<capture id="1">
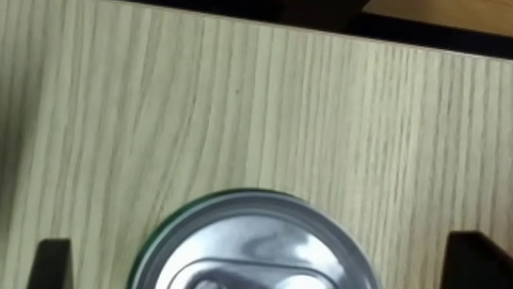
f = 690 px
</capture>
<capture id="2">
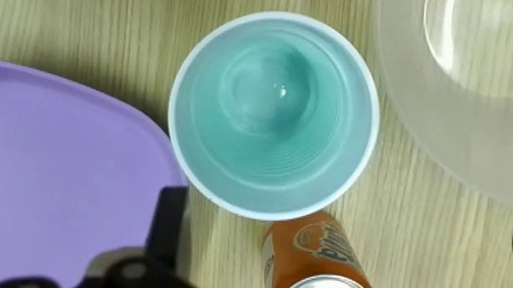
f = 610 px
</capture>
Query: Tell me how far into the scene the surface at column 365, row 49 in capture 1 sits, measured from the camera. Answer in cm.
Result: Roughly 27.5 cm
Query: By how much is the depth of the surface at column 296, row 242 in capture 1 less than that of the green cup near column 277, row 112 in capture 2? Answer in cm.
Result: 23.5 cm
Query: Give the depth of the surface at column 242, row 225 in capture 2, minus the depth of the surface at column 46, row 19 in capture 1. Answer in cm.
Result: 14.8 cm
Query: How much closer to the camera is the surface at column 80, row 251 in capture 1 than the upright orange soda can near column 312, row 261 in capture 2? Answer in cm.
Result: 5.5 cm
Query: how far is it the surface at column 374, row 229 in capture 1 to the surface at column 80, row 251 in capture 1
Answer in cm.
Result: Roughly 10.8 cm
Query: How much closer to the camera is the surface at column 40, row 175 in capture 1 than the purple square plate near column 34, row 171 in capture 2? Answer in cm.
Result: 14.7 cm
